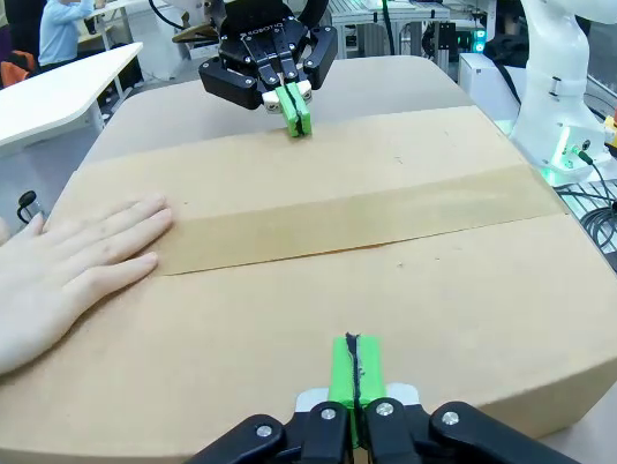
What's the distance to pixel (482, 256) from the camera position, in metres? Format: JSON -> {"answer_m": 0.202}
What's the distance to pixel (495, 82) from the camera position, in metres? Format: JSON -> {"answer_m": 1.766}
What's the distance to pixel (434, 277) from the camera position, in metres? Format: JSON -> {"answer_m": 0.195}
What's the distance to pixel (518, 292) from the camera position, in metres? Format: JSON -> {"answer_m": 0.181}
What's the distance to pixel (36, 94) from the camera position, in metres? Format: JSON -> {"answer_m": 1.000}
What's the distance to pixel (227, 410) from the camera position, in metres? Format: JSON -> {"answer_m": 0.155}
